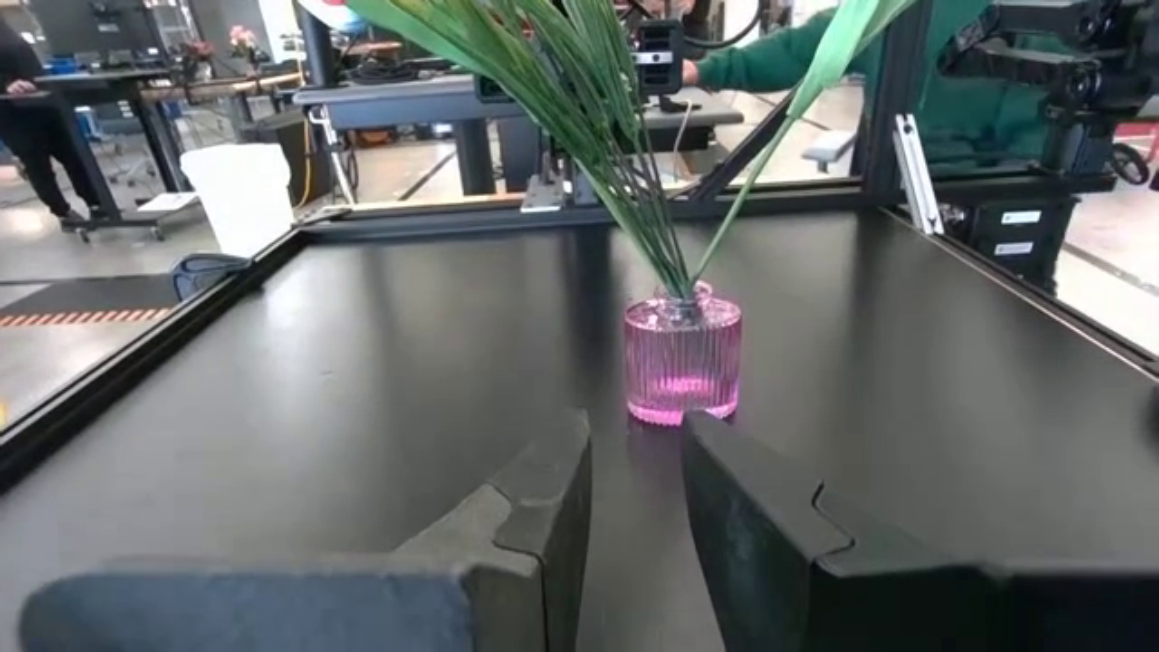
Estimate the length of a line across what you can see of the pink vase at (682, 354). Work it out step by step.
Real span ~ 6.8 cm
Edges: (625, 354), (739, 354)
Apparent span = 739 - 625 = 114 px
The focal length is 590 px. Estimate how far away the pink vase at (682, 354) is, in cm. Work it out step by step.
Depth = focal length * real span / apparent span = 590 * 6.8 / 114 = 35.2 cm
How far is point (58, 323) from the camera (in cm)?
267.4
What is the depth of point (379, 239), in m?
0.724
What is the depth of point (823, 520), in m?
0.065
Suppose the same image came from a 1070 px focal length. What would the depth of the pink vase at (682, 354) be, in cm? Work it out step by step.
Depth = focal length * real span / apparent span = 1070 * 6.8 / 114 = 63.8 cm
